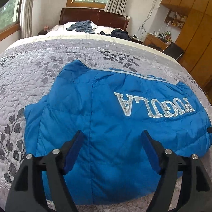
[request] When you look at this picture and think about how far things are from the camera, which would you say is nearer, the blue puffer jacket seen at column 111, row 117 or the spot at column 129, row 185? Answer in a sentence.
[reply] Between the spot at column 129, row 185 and the blue puffer jacket seen at column 111, row 117, the nearer to the camera turns out to be the spot at column 129, row 185.
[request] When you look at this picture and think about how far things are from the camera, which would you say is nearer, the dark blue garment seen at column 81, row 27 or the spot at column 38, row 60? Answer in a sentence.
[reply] Between the spot at column 38, row 60 and the dark blue garment seen at column 81, row 27, the nearer to the camera turns out to be the spot at column 38, row 60.
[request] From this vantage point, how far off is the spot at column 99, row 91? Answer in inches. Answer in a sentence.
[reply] In camera coordinates, the spot at column 99, row 91 has a depth of 6.8 in.
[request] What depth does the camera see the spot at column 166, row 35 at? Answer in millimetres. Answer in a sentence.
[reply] The spot at column 166, row 35 sits 2066 mm from the camera.
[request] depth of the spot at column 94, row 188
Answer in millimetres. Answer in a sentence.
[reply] Relative to the camera, the spot at column 94, row 188 sits at a depth of 89 mm.
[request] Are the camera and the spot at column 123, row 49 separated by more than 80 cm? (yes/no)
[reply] no
